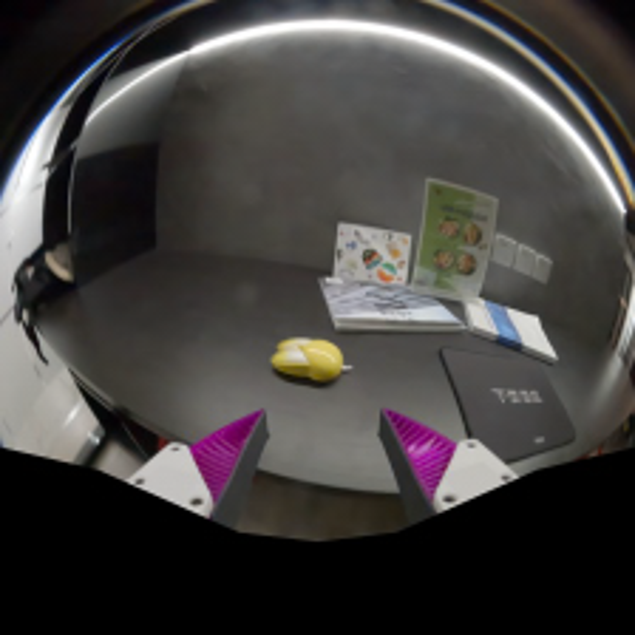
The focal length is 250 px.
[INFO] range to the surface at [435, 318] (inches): 19.9
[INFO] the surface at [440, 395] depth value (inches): 12.6
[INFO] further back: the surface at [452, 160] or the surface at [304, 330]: surface at [452, 160]
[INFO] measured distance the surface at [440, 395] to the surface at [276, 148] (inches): 28.5
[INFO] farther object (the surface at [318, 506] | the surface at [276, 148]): surface at [318, 506]
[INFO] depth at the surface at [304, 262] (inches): 29.2
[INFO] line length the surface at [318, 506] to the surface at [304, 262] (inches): 35.0
